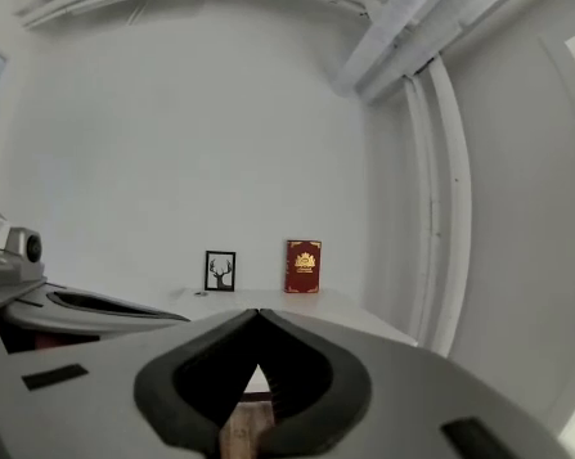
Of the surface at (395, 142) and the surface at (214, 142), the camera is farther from the surface at (395, 142).
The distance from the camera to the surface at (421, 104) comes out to 0.815 m.
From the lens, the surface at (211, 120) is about 0.904 m away.
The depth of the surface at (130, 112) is 0.779 m.
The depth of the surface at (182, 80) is 0.850 m.
